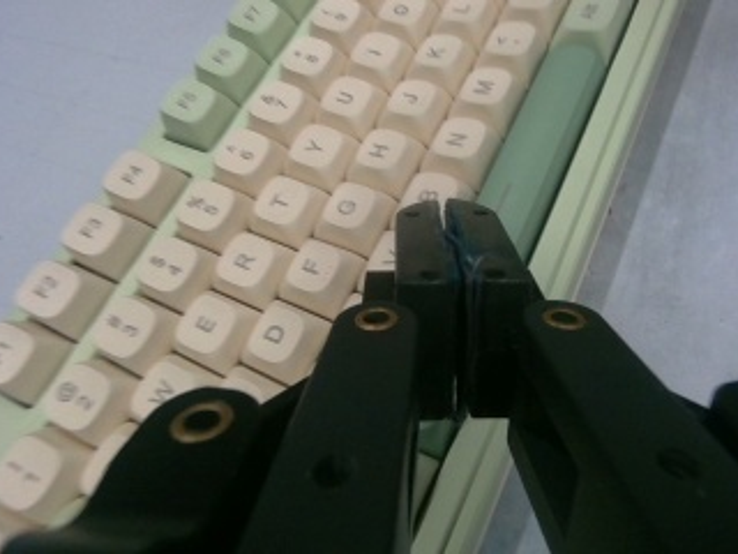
Say the depth of the spot at (439, 236). Roughly is fine. Tell me briefly. Answer: Depth: 10 centimetres.
Can the camera see the keyboard right now? Answer yes or no. Answer: Yes
Which is nearer to us in this shot, the spot at (432, 322) or the green space bar @ (543, 128)? Answer in a sentence. (Use "missing" if it's out of view.) Answer: I'd say the spot at (432, 322).
Distance to the spot at (506, 527) exceeds distance to the spot at (457, 324) by how much? Roughly is fine. Answer in a sentence. Answer: My estimate is 3 centimetres.
